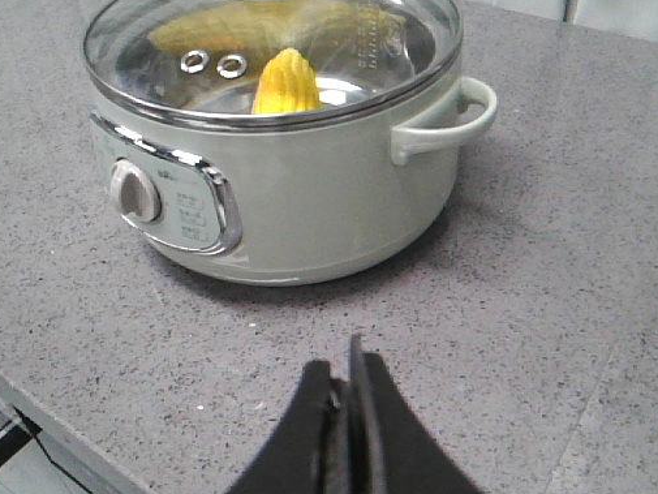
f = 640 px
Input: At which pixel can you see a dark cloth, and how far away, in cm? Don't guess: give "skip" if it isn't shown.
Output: skip
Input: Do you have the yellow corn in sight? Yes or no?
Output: yes
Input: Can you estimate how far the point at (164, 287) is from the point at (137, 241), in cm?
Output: 5.4
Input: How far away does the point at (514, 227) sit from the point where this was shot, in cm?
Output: 46.3
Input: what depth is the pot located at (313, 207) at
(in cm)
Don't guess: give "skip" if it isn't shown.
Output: 35.9
